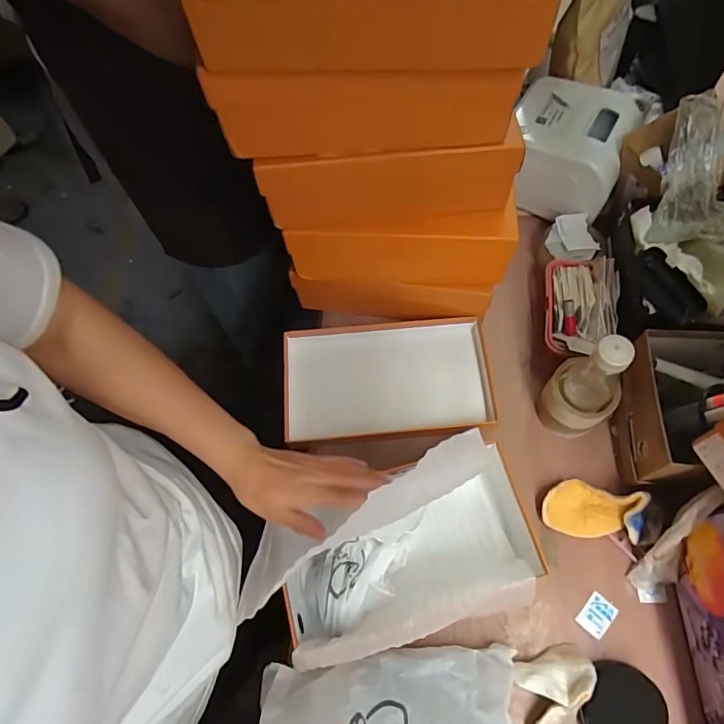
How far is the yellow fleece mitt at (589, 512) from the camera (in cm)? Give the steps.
Edges: (545, 494), (641, 512)
True size ≈ 12.7 cm
Size in pixels = √((641 − 545)² + (512 − 494)²) = 98 px
Focal length ≈ 460 px
Depth = focal length × true size / size in pixels = 460 × 12.7 / 98 = 59.6 cm
